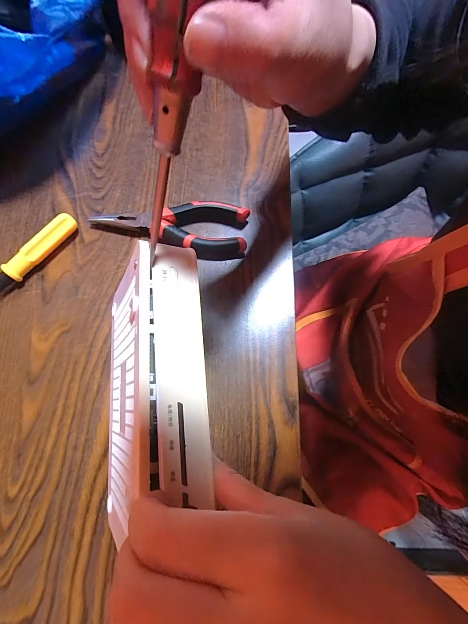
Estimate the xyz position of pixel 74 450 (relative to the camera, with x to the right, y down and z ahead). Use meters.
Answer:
(-0.139, 0.121, 0.228)

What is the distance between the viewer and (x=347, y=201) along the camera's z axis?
0.58m

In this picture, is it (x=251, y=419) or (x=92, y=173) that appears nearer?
(x=251, y=419)

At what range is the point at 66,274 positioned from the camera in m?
0.28

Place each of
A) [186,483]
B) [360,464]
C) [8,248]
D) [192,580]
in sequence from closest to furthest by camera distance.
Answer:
1. [192,580]
2. [186,483]
3. [8,248]
4. [360,464]

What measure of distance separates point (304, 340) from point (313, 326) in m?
0.03

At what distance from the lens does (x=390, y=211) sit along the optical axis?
1.879 feet

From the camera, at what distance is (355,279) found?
1.401 feet

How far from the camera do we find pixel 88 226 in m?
0.29

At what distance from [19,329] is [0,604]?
21.9 centimetres

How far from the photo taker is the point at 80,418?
0.24 m

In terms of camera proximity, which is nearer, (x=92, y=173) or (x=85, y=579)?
(x=85, y=579)

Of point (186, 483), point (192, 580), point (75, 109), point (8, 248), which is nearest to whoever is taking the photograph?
point (192, 580)

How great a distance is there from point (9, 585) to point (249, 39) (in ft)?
1.19

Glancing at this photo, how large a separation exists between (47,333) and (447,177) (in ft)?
2.26

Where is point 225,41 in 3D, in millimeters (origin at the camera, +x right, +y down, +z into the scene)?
(-3, -82, 92)

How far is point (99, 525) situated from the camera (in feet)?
0.69

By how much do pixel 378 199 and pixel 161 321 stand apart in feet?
1.93

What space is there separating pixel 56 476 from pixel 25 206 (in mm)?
273

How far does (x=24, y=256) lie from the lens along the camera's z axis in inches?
10.24

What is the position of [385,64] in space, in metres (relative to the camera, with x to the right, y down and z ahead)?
(0.096, -0.158, 0.198)

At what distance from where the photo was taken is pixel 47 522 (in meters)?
0.21

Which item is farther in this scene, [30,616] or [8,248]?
[8,248]
